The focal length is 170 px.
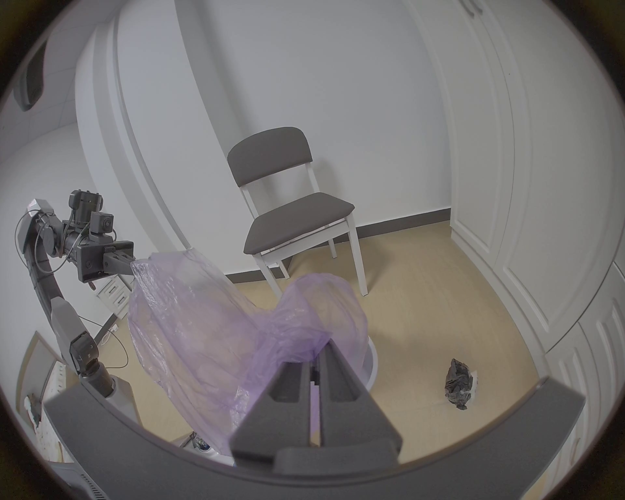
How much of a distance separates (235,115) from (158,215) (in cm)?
85.5

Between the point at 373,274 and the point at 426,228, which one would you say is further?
the point at 426,228

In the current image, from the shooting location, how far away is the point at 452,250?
0.770 meters

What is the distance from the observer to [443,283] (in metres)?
0.640

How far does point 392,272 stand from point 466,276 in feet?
1.208

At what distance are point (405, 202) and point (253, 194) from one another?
916mm

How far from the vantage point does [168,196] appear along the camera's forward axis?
0.848 metres

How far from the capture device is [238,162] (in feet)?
2.254

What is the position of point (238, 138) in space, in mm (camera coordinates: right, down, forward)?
(-425, -637, 809)

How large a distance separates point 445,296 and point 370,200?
2.261ft

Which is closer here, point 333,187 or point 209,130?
point 209,130

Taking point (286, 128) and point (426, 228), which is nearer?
point (286, 128)

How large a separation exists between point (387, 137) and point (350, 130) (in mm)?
213

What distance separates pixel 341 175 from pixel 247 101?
2.373 feet

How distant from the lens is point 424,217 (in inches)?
39.56

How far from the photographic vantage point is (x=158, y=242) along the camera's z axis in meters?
0.955

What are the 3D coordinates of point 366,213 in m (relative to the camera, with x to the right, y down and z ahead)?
(0.353, -0.241, 1.059)

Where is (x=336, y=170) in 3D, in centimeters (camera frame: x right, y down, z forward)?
(14.5, -47.0, 93.6)

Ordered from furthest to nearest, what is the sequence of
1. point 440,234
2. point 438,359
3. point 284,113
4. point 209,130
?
point 440,234
point 284,113
point 209,130
point 438,359

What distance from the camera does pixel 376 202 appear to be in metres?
1.009

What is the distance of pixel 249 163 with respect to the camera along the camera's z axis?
0.700m

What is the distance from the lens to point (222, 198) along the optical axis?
0.819 meters

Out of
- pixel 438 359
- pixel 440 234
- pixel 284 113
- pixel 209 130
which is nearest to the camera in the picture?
pixel 438 359
